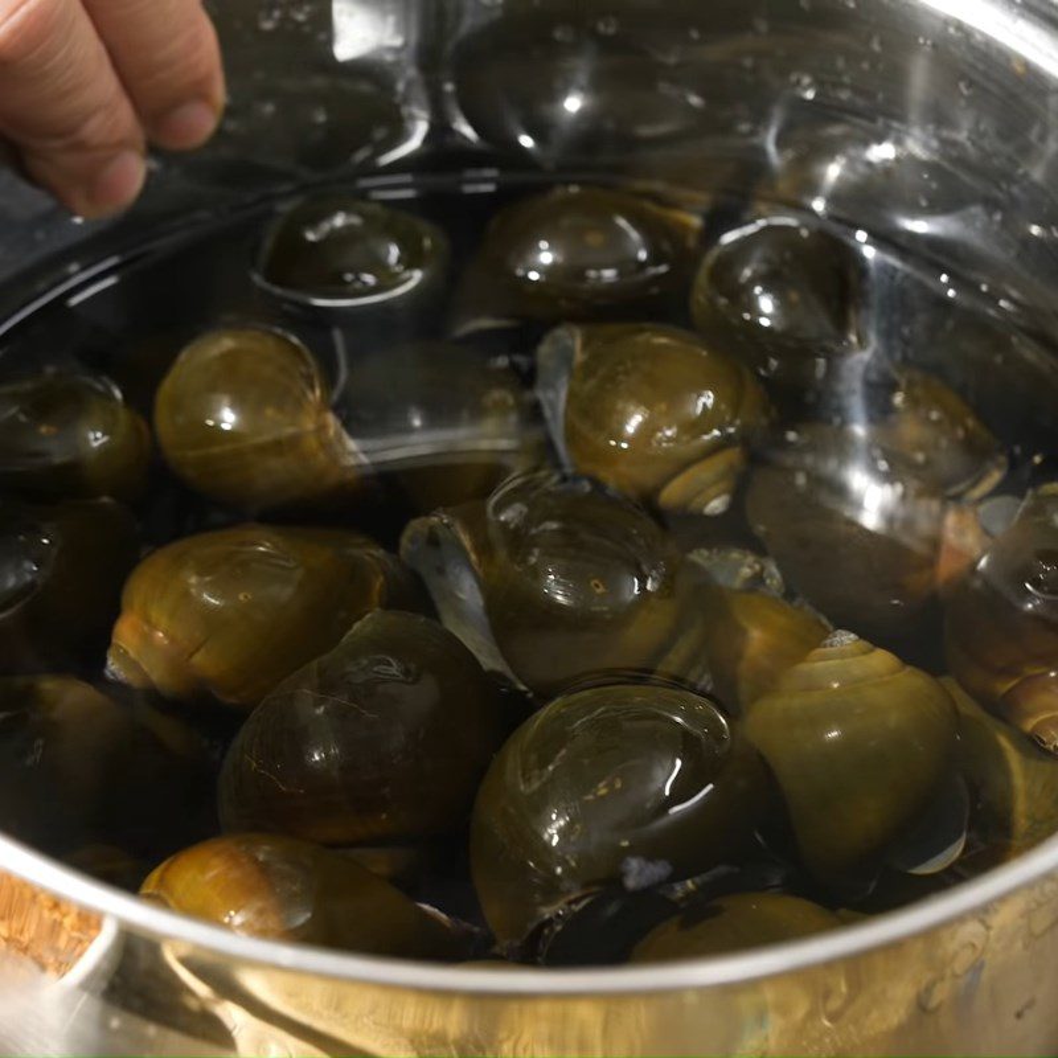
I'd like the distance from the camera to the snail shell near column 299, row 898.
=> 31.7 cm.
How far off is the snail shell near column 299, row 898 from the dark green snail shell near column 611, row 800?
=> 4.6 cm.
